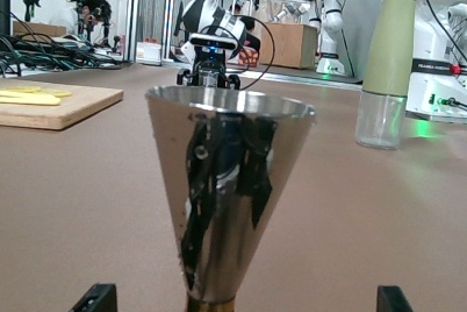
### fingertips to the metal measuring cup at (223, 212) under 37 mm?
no

